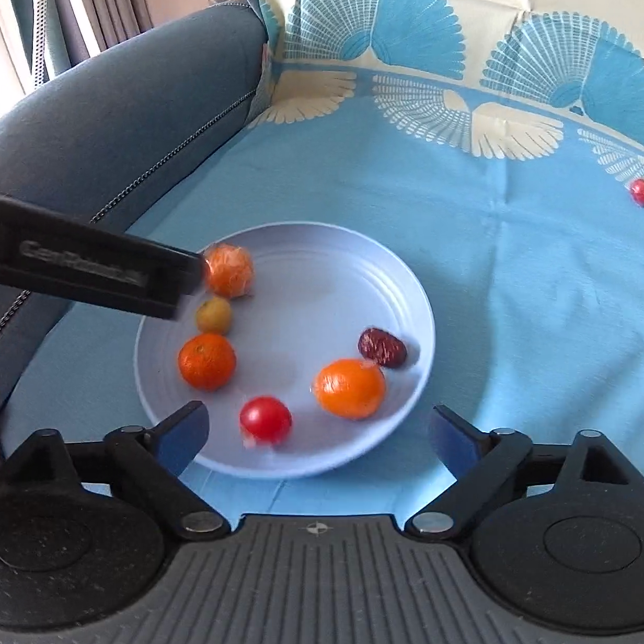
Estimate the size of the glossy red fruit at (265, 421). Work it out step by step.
Physical size ≈ 2.6 cm
Endpoints: (264, 396), (267, 443)
Size in the image = √((267 − 264)² + (443 − 396)²) = 47 px
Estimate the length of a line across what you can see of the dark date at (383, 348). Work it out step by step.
Physical size ≈ 3.2 cm
Endpoints: (360, 337), (405, 359)
Size in the image = √((405 − 360)² + (359 − 337)²) = 50 px
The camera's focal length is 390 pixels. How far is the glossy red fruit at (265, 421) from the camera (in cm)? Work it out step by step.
Distance from the camera = focal length × physical size ÷ size in the image = 390 × 2.6 ÷ 47 = 21.6 cm
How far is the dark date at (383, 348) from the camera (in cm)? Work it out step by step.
Distance from the camera = focal length × physical size ÷ size in the image = 390 × 3.2 ÷ 50 = 25.0 cm
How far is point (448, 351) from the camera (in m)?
0.253
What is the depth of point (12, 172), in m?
0.237
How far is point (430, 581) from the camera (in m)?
0.044
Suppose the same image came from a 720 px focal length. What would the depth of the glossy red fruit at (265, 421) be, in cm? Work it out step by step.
Distance from the camera = focal length × physical size ÷ size in the image = 720 × 2.6 ÷ 47 = 39.8 cm
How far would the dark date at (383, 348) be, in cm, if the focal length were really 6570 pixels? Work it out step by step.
Distance from the camera = focal length × physical size ÷ size in the image = 6570 × 3.2 ÷ 50 = 420.5 cm
